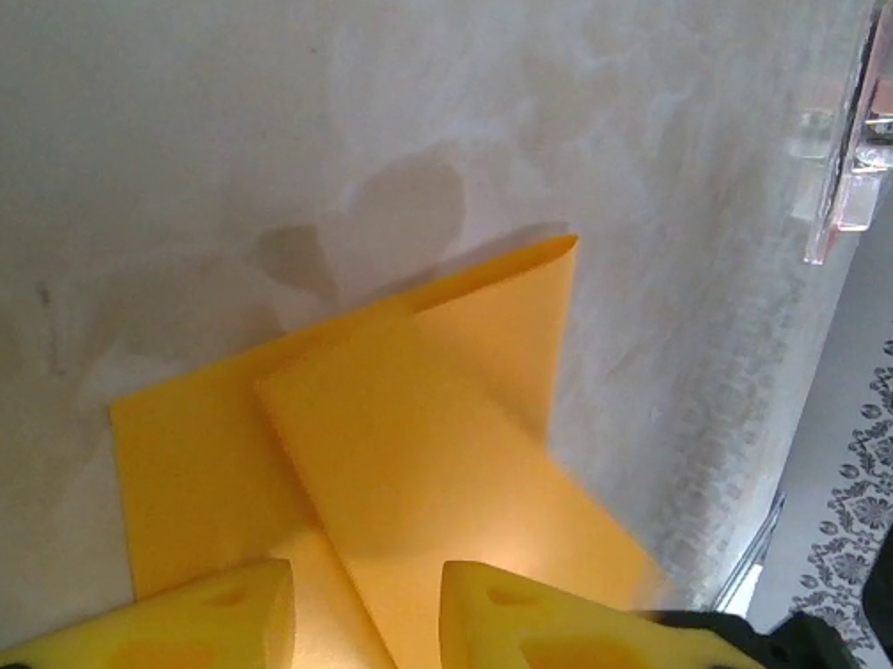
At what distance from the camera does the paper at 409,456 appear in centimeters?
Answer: Approximately 11.0 centimetres.
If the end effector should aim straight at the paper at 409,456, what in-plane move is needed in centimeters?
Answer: Shift 0.7 centimetres to the right and 0.7 centimetres up.
